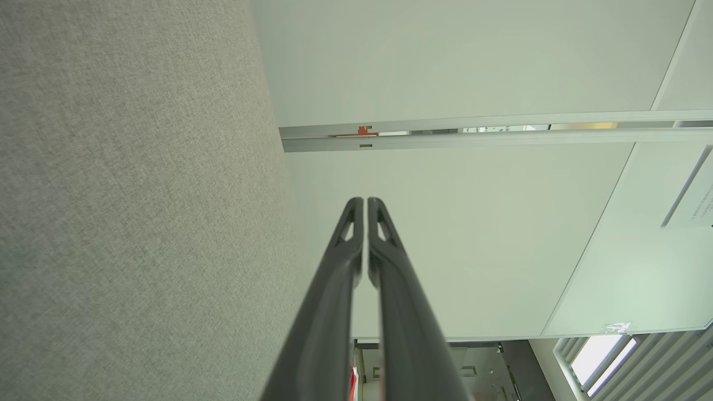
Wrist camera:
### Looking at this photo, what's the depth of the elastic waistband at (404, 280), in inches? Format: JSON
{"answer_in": null}

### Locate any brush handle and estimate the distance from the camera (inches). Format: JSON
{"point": null, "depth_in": null}

### Determine whether the pale wall panel at (473, 233) is positioned at a distance of less than 20 in from the camera. Format: JSON
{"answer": false}

